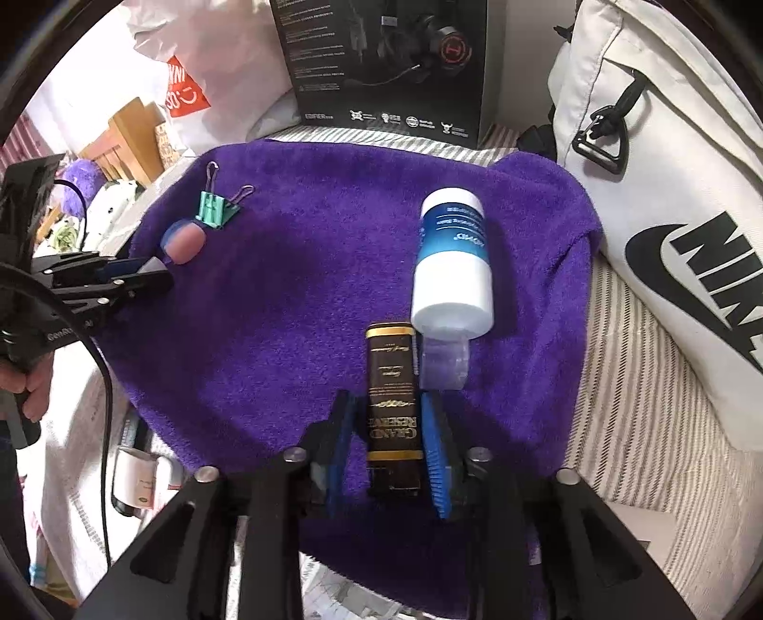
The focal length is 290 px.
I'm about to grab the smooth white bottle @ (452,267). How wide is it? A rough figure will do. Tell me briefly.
Around 32 millimetres, I'd say.

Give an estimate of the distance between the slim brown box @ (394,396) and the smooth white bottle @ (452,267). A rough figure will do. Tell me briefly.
Somewhere around 59 millimetres.

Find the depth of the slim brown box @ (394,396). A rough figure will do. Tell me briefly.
121 millimetres or so.

